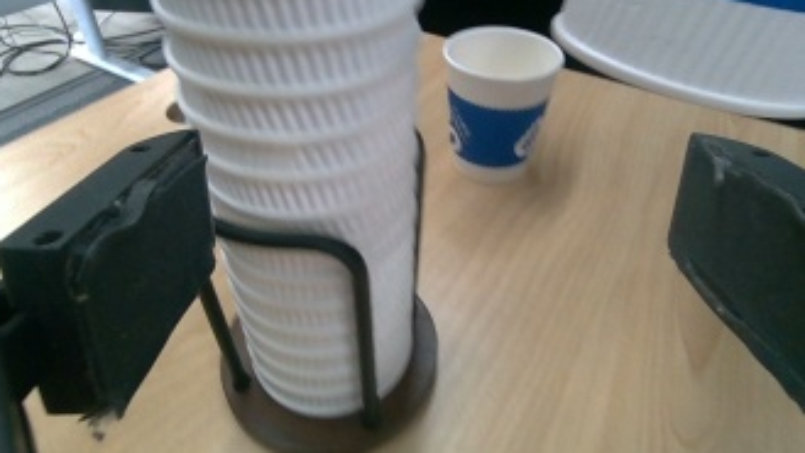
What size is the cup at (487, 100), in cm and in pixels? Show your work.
True span ~ 10.9 cm
Endpoints: (464, 172), (512, 28)
Apparent span = sqrt((512 - 464)**2 + (172 - 28)**2) = 152 px
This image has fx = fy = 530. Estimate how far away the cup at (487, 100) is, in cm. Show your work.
Depth = focal length * true span / apparent span = 530 * 10.9 / 152 = 38.0 cm
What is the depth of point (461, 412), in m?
0.252
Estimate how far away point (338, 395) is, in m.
0.229
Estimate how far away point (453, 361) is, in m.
0.274
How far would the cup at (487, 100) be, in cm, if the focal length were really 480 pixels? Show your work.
Depth = focal length * true span / apparent span = 480 * 10.9 / 152 = 34.4 cm
